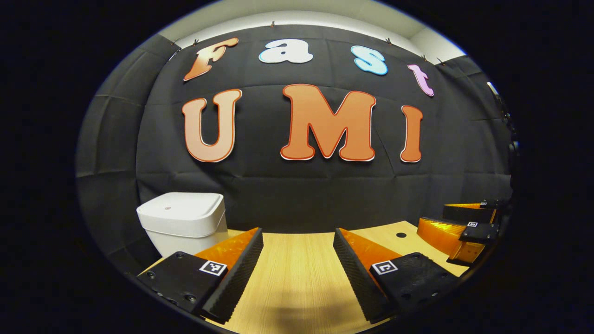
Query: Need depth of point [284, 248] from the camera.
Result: 47.5 cm.
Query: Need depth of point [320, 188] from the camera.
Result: 52.5 cm.
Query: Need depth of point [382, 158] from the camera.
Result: 51.1 cm.
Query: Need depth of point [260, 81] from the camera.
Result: 45.6 cm.
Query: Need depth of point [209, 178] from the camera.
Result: 51.7 cm.
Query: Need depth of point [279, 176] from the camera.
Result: 51.6 cm.
